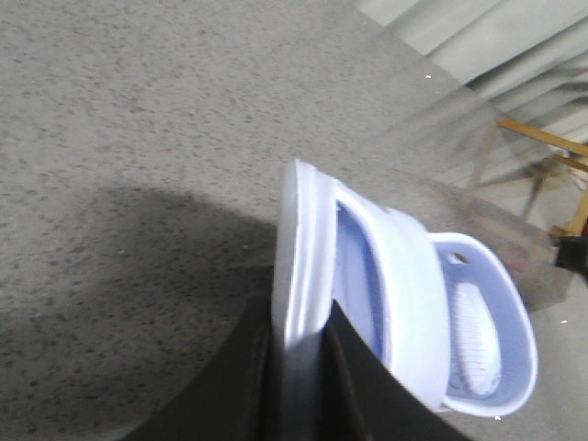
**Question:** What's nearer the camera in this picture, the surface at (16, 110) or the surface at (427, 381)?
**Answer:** Between the surface at (16, 110) and the surface at (427, 381), the one that comes first in depth is the surface at (427, 381).

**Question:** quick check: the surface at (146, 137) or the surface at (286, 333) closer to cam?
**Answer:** Between the surface at (146, 137) and the surface at (286, 333), the one more in the foreground is the surface at (286, 333).

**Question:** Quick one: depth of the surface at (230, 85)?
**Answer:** The range from the camera to the surface at (230, 85) is 0.312 m.

